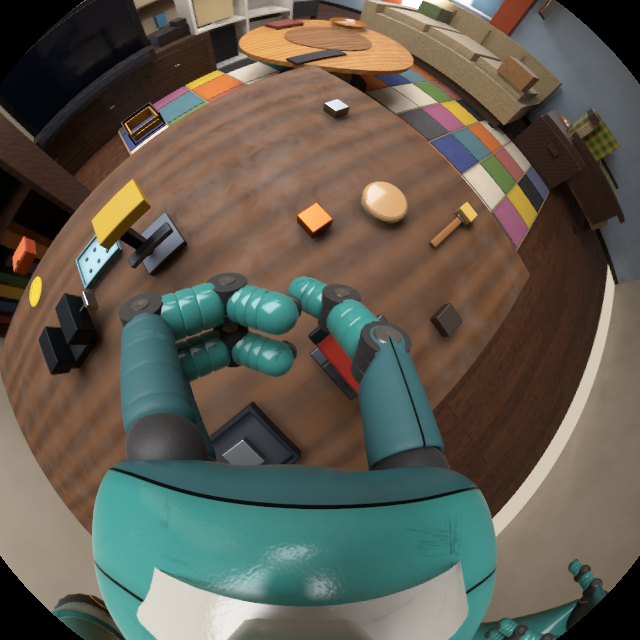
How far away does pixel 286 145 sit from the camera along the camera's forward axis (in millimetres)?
271

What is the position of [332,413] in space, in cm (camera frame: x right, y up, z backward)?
(1.4, -10.3, -25.1)

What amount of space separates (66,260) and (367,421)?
470mm

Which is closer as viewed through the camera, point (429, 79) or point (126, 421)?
point (126, 421)

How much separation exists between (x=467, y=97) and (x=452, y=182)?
2538 millimetres

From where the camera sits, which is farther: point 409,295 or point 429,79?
point 429,79

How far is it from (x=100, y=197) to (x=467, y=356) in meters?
0.607

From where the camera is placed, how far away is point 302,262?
0.260 meters

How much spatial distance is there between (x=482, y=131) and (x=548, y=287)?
1.506 metres

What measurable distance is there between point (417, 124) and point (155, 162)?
1.822m

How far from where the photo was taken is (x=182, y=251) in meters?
0.246

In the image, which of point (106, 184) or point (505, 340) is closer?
point (106, 184)

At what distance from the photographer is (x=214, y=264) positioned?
9.83 inches

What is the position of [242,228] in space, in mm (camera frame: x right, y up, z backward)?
(-91, 107, -256)

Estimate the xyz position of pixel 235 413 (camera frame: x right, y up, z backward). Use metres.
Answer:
(-0.093, -0.103, -0.240)

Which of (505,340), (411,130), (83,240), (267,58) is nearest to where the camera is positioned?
(83,240)

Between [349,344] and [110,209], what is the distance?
0.795ft

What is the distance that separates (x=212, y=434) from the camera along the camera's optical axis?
0.737 feet

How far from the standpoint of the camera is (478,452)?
1.127 metres

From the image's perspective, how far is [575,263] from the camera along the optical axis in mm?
1404

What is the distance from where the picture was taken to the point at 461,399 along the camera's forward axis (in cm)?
113.4

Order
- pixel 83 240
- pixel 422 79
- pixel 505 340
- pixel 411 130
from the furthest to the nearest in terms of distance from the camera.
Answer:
pixel 422 79 > pixel 505 340 > pixel 411 130 > pixel 83 240

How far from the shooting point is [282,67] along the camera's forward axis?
1.181 m
